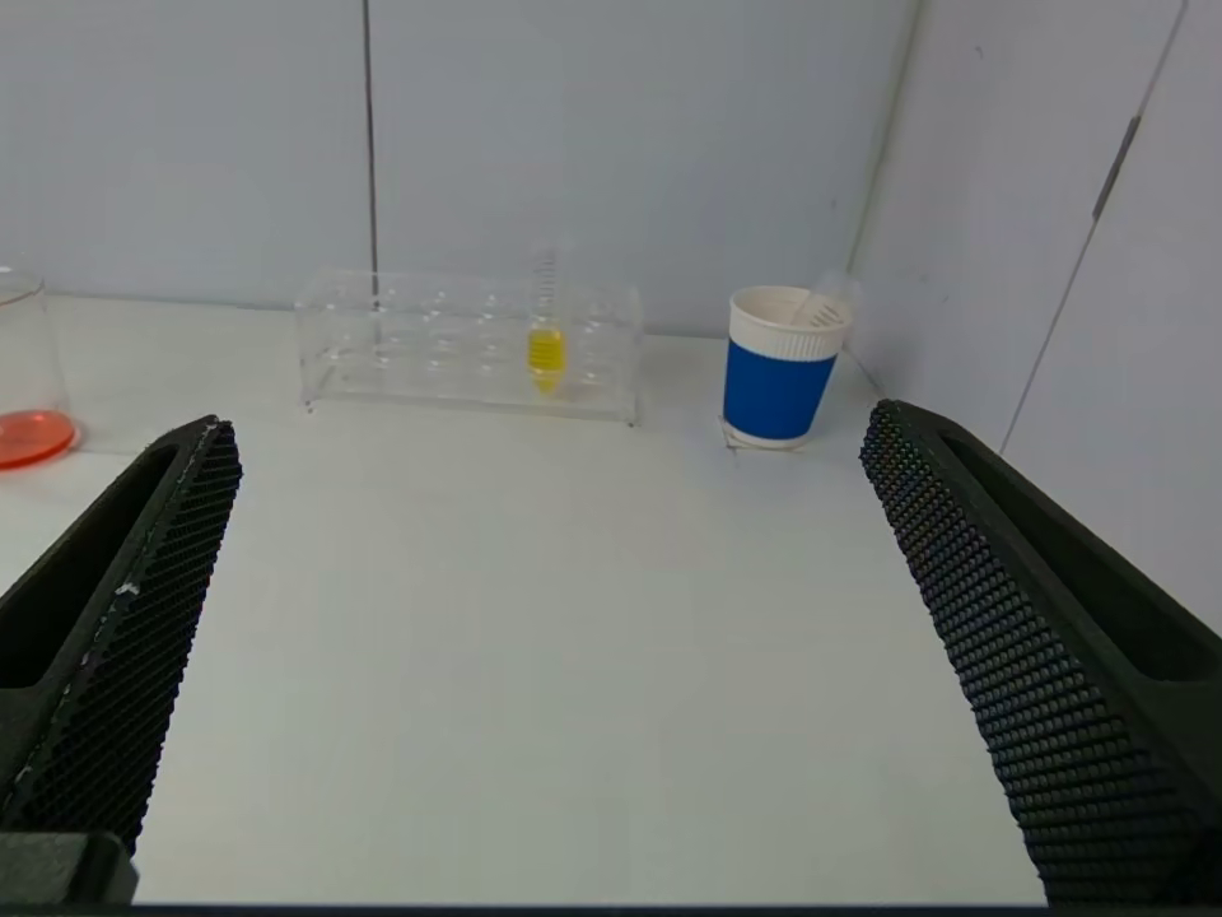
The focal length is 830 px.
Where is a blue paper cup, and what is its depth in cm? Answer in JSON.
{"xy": [783, 354], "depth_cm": 51.2}
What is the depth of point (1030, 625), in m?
0.086
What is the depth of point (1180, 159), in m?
0.349
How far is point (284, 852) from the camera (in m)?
0.294
